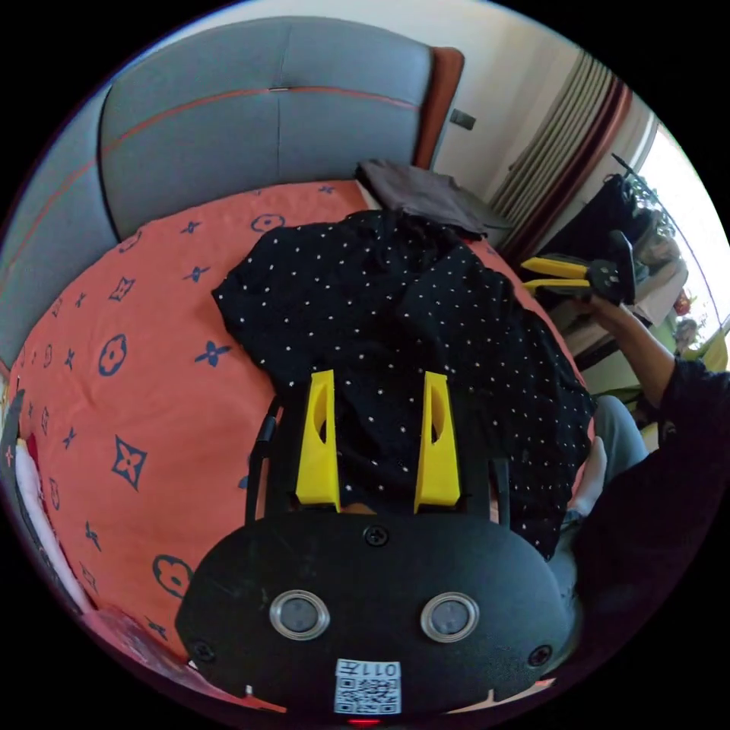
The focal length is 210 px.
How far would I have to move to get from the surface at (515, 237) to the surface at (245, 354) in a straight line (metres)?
Just about 1.921 m.

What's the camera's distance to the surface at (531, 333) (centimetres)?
Around 40.1 cm.

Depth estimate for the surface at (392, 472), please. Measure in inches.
About 9.2 in from the camera.

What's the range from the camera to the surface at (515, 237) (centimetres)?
I'd estimate 123.7 cm.

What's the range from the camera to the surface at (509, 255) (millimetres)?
That's 1358 mm.

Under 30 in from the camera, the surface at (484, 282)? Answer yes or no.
yes

